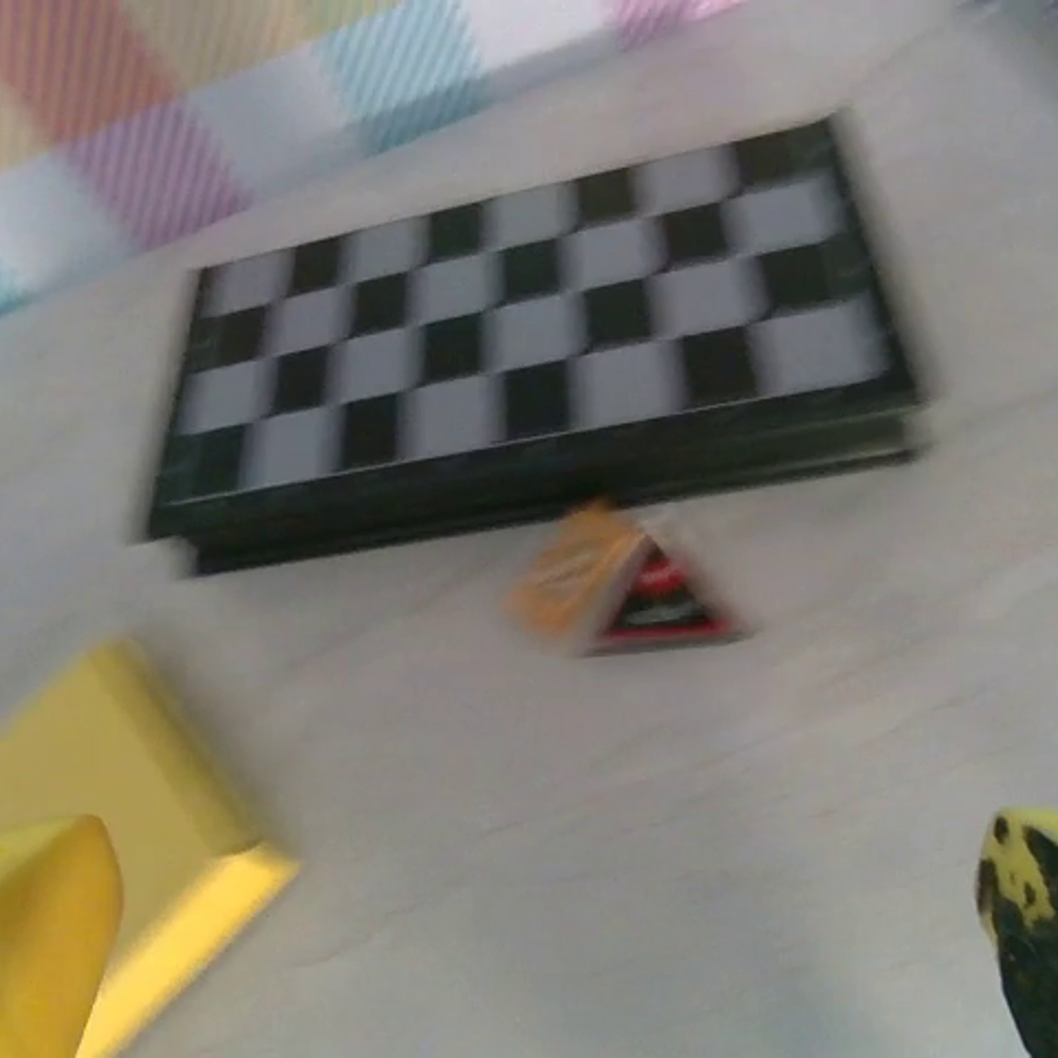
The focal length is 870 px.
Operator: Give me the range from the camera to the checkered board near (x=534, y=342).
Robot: 40.0 cm or so.
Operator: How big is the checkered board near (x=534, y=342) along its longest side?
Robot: Approximately 34.3 cm.
